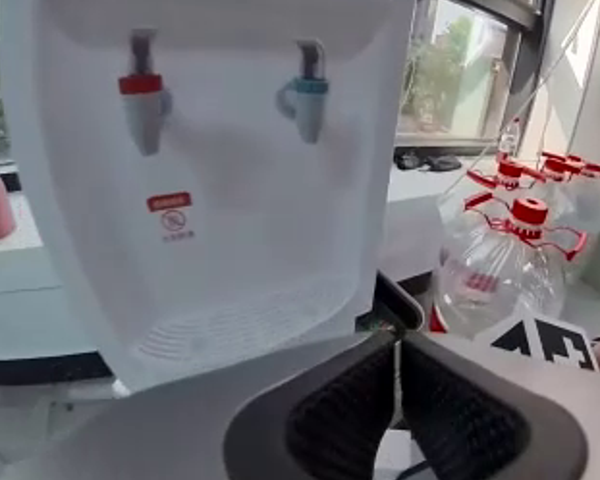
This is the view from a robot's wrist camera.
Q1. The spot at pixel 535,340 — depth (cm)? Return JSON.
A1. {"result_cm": 14.5}

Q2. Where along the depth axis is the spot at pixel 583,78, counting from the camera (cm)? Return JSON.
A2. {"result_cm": 67.7}

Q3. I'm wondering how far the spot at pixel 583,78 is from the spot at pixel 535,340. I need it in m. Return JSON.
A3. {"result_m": 1.299}

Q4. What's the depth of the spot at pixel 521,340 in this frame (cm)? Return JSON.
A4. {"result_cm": 15.6}

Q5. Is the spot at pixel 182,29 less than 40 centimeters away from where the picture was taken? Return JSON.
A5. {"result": true}

